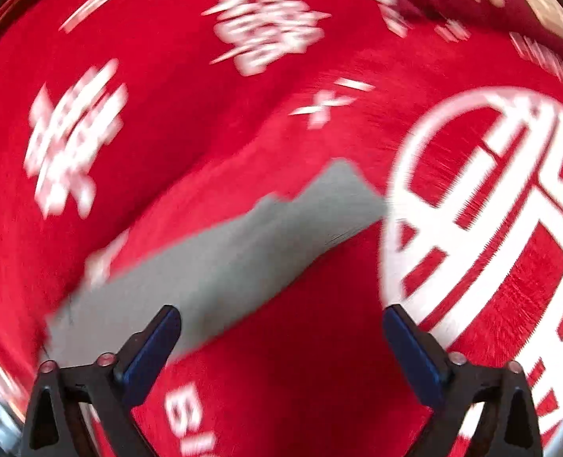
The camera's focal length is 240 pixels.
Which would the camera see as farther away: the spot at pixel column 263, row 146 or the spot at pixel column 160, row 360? spot at pixel column 263, row 146
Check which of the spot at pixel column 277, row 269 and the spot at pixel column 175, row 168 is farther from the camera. spot at pixel column 175, row 168
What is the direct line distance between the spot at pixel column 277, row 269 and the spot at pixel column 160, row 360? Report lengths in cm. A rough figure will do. 11
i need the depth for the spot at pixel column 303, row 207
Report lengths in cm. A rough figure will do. 20
